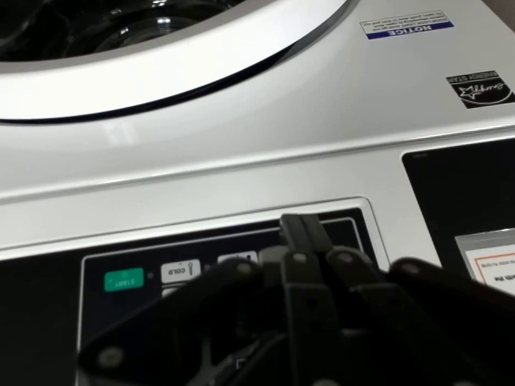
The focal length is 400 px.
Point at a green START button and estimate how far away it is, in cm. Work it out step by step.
Location: (124, 279)
Endpoints: (103, 283), (143, 276)
Span in the image = sqrt((143 - 103)^2 + (283 - 276)^2) = 41 px
Physical span: about 2.4 cm
Depth = focal length * physical span / span in the image = 400 * 2.4 / 41 = 23.4 cm
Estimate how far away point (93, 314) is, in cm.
22.8
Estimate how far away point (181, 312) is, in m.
0.099
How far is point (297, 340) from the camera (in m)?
0.084
